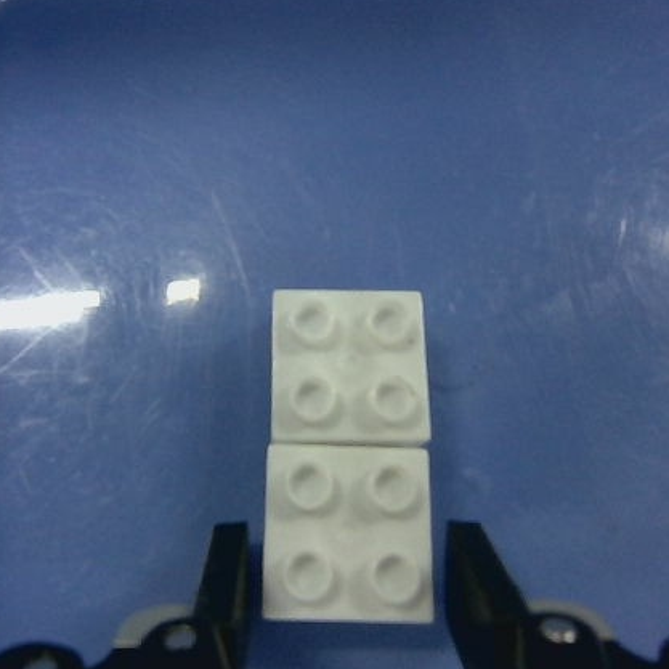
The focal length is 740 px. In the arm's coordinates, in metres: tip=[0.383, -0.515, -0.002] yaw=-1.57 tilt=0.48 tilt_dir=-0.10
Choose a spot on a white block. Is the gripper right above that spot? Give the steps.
White block: pixel (347, 530)
Spot straight below the gripper: (348, 572)
Offset right in the image ≈ -0.002 m
Offset up in the image ≈ 0.007 m
Image right, in the arm's axes = (cos(yaw), sin(yaw)) = (cos(-1.57), sin(-1.57)) = (0.001, -1.000)
Image up, in the arm's axes = (-sin(yaw), cos(yaw)) = (1.000, 0.001)
Move = offset right * image right + offset up * image up = -0.002 * (0.001, -1.000) + 0.007 * (1.000, 0.001) = (0.007, 0.002) m
Target = tip + move = (0.383, -0.515) + (0.007, 0.002) = (0.390, -0.513) m
Length of the move = sqrt(0.007^2 + 0.002^2) = 0.007 m
Lined up (within 0.02 m)? 0.007 < 0.02, so yes
